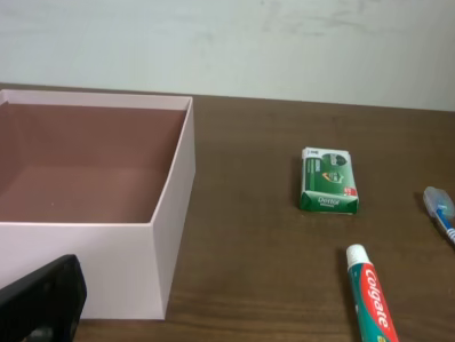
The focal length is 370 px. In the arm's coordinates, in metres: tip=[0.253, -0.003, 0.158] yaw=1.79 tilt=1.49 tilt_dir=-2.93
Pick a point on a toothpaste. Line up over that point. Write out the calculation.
Toothpaste: pixel (373, 312)
Spot straight below the gripper: below the image
Gap right in the image: about 0.086 m
Gap up in the image: about 0.102 m
Image right, in the arm's axes = (cos(yaw), sin(yaw)) = (cos(1.79), sin(1.79)) = (-0.217, 0.976)
Image up, in the arm's axes = (-sin(yaw), cos(yaw)) = (-0.976, -0.217)
Move = gap right * image right + gap up * image up = 0.086 * (-0.217, 0.976) + 0.102 * (-0.976, -0.217) = (-0.118, 0.062) m
Goal = tip + move = (0.253, -0.003) + (-0.118, 0.062) = (0.135, 0.059) m
Length of the move = sqrt((-0.118)^2 + 0.062^2) = 0.133 m
Lined up before moving (within 0.02 m)? 0.133 >= 0.02, so no
